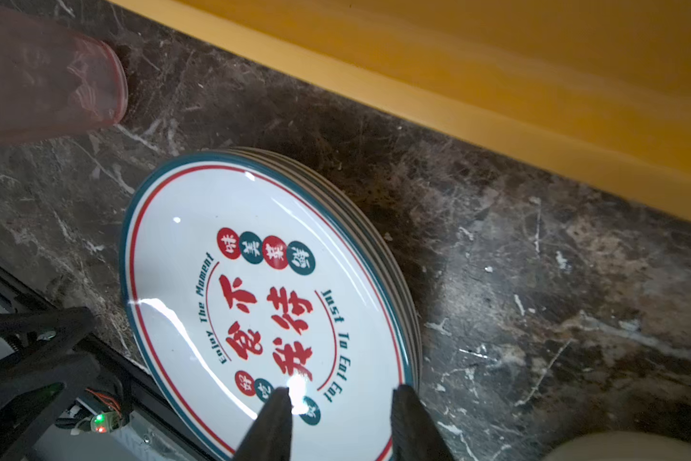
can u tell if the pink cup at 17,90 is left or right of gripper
left
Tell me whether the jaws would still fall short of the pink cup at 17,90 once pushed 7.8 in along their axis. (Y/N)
N
